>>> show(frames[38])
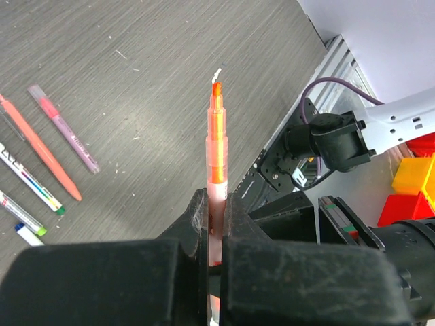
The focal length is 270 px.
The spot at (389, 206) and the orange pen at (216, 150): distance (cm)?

74.2 cm.

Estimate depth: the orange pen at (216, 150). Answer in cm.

11.7 cm.

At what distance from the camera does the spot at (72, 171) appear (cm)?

32.1 cm.

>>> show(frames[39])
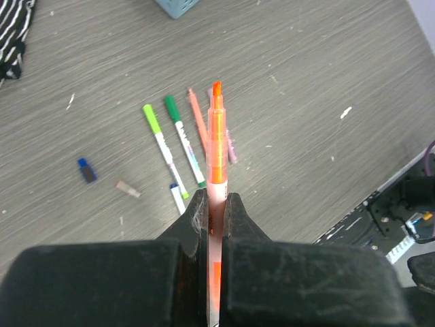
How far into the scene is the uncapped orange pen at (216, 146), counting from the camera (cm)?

11.6 cm.

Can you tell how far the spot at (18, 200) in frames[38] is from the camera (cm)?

29.2 cm.

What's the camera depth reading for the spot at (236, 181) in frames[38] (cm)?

45.2 cm.

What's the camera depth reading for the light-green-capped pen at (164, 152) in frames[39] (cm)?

37.5 cm.

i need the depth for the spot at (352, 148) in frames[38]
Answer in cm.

39.5 cm.

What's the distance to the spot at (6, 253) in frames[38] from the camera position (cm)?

28.6 cm.

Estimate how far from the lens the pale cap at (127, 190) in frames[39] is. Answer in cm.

36.1 cm.

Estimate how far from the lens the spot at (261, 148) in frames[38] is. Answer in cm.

48.4 cm.

